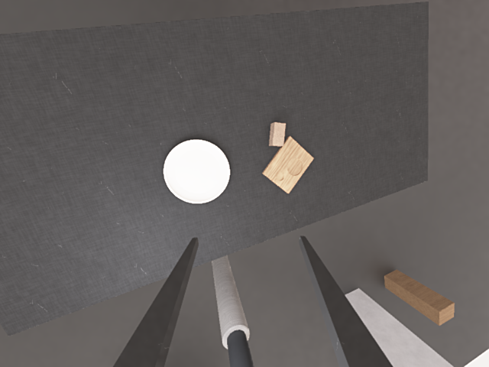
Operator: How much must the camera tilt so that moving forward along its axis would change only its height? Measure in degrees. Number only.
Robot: 18
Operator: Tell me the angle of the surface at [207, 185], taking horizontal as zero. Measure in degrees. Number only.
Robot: 0
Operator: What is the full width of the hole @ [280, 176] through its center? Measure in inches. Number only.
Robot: 1.1
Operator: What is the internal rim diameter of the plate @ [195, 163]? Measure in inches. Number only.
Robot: 6.1
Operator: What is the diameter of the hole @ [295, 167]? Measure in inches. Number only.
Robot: 2.1
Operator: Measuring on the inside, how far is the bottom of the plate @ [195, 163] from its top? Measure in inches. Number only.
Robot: 0.5
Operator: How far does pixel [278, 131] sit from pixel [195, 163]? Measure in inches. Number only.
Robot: 9.4
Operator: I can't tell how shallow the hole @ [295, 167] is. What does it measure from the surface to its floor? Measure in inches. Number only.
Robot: 0.3
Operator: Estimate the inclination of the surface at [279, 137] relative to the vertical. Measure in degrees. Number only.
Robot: 90
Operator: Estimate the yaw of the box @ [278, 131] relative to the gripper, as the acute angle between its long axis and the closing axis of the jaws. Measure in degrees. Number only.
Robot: 85
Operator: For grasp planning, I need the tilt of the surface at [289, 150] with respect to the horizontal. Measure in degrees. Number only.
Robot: 0
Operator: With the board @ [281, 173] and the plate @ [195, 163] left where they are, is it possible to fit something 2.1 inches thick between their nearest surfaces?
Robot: Yes.
